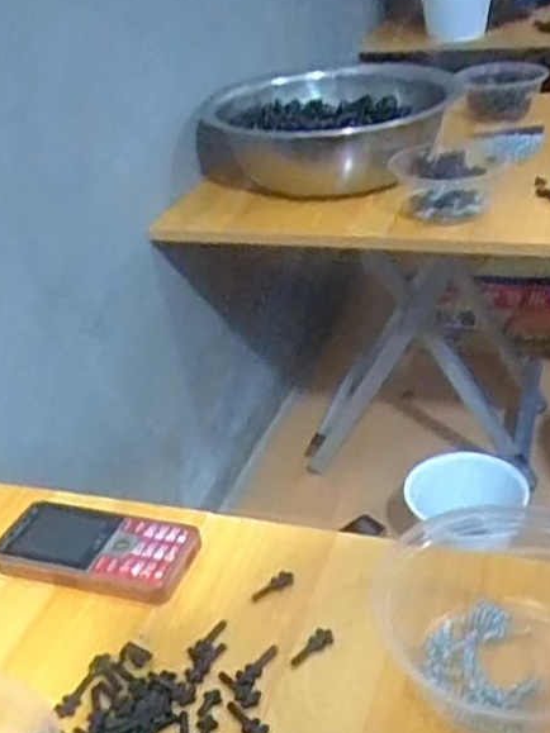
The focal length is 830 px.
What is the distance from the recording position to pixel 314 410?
1567 mm

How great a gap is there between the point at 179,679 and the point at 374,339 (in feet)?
3.420

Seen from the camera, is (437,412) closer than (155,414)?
No

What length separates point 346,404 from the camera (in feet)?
5.008

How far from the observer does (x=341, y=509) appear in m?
1.398

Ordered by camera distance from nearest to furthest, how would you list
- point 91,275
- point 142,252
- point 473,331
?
point 91,275 → point 142,252 → point 473,331

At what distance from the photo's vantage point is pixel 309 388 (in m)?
1.547

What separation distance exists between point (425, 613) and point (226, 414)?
2.936 feet

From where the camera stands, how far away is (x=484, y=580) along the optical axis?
482 mm

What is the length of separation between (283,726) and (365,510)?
99.2 cm

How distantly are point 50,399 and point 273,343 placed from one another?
1.991 ft

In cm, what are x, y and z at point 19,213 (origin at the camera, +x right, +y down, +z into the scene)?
(-25.7, -15.4, 86.0)

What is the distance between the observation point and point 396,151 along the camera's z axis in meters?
1.024

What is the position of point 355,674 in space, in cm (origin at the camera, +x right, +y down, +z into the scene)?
(4.4, 16.8, 44.4)

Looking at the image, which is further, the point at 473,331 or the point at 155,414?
the point at 473,331

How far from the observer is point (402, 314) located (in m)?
1.391

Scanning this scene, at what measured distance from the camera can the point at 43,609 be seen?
0.526 meters

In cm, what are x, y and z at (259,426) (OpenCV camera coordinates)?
(-2.7, 10.4, 144.3)

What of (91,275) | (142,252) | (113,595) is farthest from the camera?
(142,252)

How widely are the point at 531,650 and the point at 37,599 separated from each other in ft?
0.998

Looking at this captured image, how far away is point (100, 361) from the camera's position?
101.1 centimetres

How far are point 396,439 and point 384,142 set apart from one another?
0.578 meters
